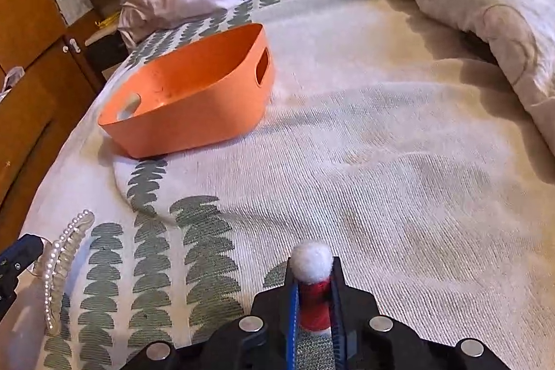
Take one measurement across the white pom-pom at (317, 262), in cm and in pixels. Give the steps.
Physical size ≈ 1.6 cm
Opposite edges: (290, 262), (332, 262)
Size in pixels = 332 − 290 = 42 px
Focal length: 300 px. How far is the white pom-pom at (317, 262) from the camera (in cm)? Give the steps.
Depth = focal length × physical size ÷ size in pixels = 300 × 1.6 ÷ 42 = 11.4 cm
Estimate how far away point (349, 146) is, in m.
0.245
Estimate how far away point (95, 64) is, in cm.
114.3
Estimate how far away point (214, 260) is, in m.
0.205
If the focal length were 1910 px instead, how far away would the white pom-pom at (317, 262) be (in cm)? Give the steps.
Depth = focal length × physical size ÷ size in pixels = 1910 × 1.6 ÷ 42 = 72.8 cm
